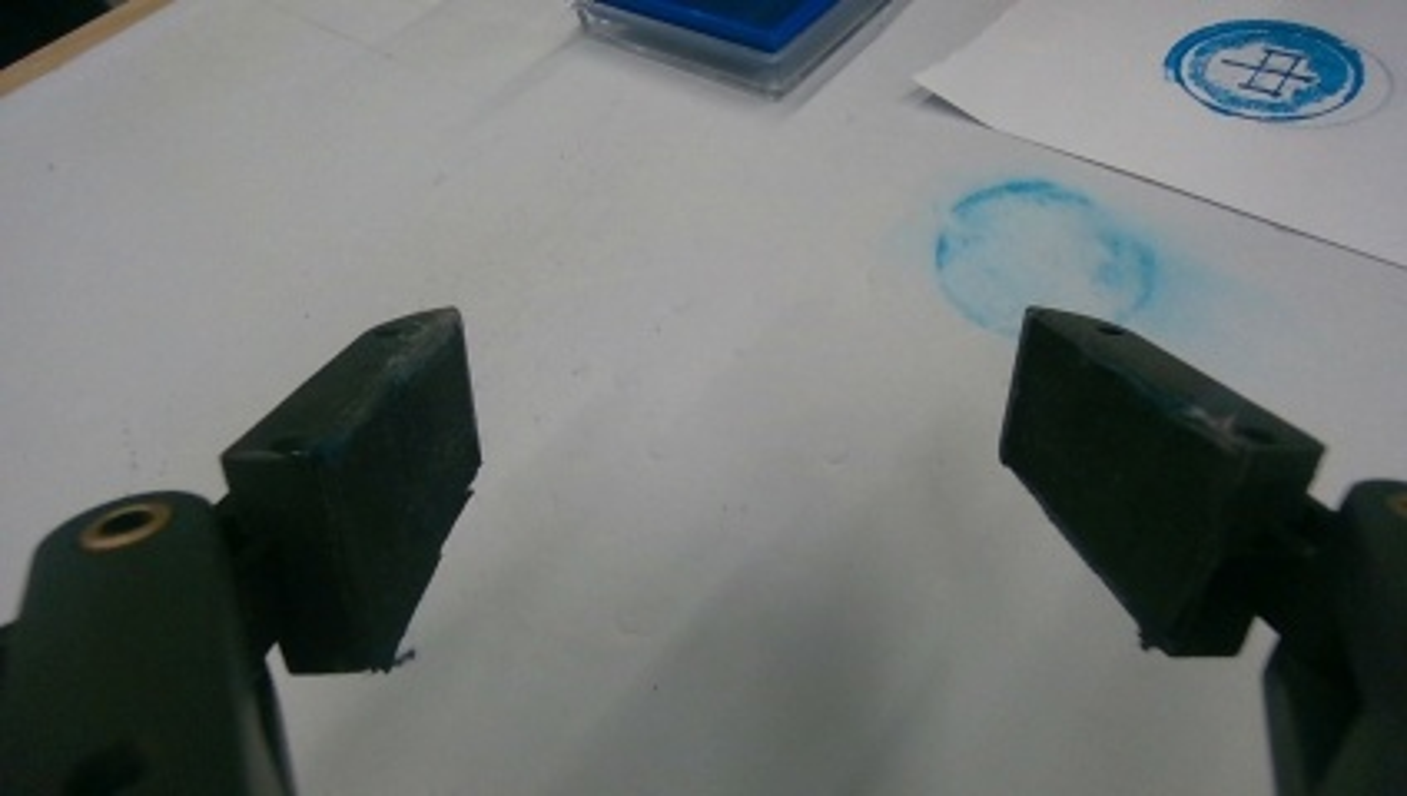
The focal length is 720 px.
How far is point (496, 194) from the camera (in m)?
0.21
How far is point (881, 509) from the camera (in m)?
0.14
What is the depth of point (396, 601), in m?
0.08
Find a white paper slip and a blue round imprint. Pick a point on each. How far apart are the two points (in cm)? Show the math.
White paper slip: pixel (1222, 97), depth ≈ 17.9 cm
Blue round imprint: pixel (1033, 243), depth ≈ 16.4 cm
Offset across the image ≈ 6.8 cm
Depth offset = 17.9 - 16.4 = 1.5 cm
Total distance = √(offset across the image² + depth offset²) = √(6.8² + 1.5²) = 7.0 cm
